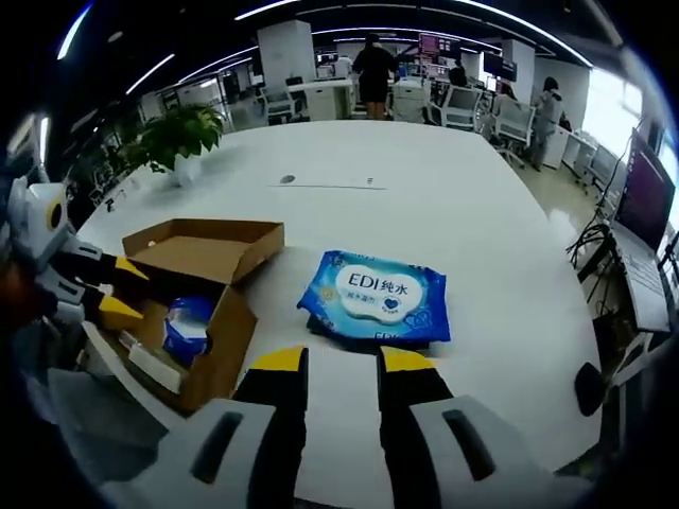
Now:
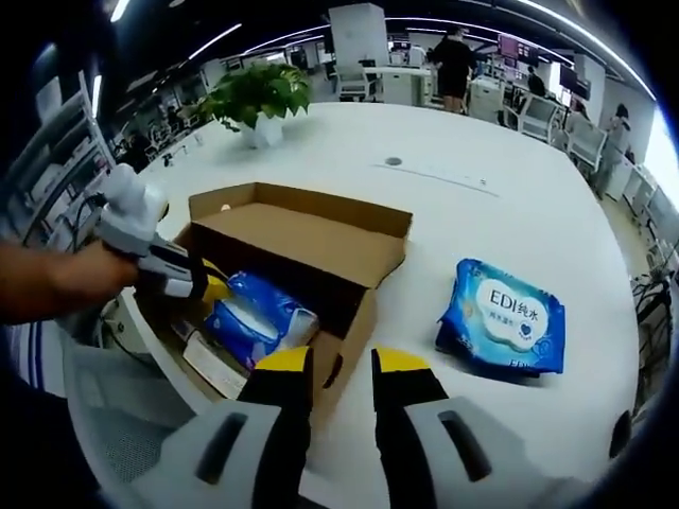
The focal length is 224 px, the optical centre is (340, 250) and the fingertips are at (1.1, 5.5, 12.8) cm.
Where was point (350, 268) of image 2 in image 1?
[219, 272]
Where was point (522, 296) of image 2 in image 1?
[387, 274]
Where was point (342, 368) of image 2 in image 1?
[214, 346]
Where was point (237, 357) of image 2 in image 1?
[172, 357]
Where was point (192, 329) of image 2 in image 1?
[136, 341]
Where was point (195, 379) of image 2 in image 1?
[145, 381]
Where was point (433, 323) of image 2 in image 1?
[298, 309]
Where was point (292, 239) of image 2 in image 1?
[190, 259]
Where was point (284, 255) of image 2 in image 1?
[182, 271]
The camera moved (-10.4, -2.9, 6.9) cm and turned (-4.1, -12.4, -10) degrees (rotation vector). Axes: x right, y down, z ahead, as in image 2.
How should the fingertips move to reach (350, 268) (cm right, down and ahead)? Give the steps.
In image 1: (219, 272)
Lens distortion: too large to triangulate
Depth ≈ 21.1 cm
Right of the camera = (x − centre x) × depth / focal length = (350 − 340) × 21.1 / 224 = 0.9 cm
Down from the camera = (y − centre y) × depth / focal length = (268 − 250) × 21.1 / 224 = 1.7 cm
From the fingertips = (right, down, depth) − fingertips = (0.9, 1.7, 21.1) − (1.1, 5.5, 12.8) = (-0.2, -3.8, 8.3) cm
Is that point where the fingertips would close? no
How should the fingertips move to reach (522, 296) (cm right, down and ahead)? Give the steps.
In image 1: (387, 274)
Lens distortion: too large to triangulate
Depth ≈ 20.0 cm
Right of the camera ≈ 22.1 cm
Down from the camera ≈ 5.5 cm
From the fingertips = (right, down, depth) − fingertips = (22.1, 5.5, 20.0) − (1.1, 5.5, 12.8) = (21.0, 0.0, 7.2) cm
Is that point where the fingertips would close? no
